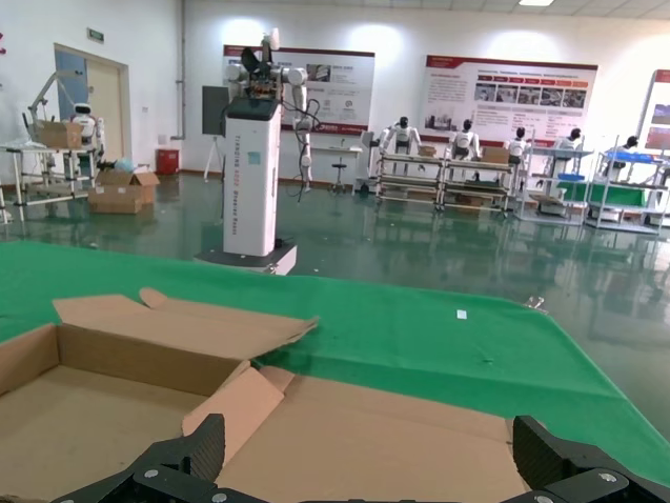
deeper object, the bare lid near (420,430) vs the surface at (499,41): The surface at (499,41).
